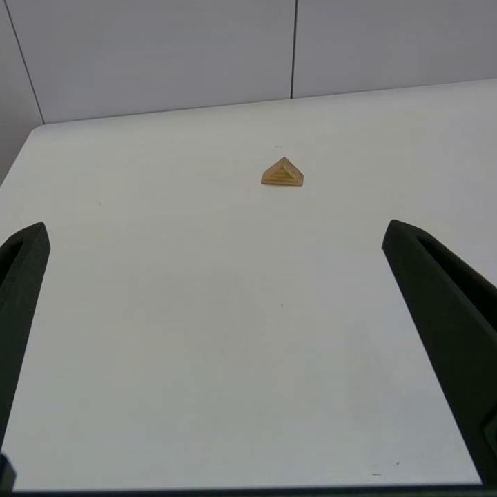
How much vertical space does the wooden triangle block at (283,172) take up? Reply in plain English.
As it sits, the wooden triangle block at (283,172) is 1.9 cm tall.
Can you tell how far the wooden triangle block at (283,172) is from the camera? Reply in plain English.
The estimated depth of the wooden triangle block at (283,172) from the camera is 51.6 cm.
